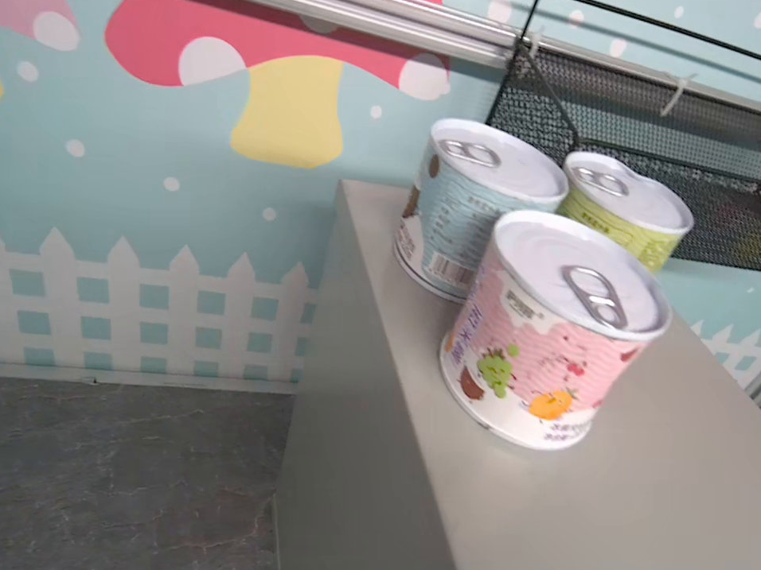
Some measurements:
the pink-labelled can at pixel x=566, y=305 width (millimetres) ... 62
the pink-labelled can at pixel x=566, y=305 ↔ the yellow-green can at pixel x=619, y=203 distance (millimetres) ... 120
the pink-labelled can at pixel x=566, y=305 length (millimetres) ... 94
distance from camera to the light-blue can at pixel x=481, y=176 (millimetres) ... 248
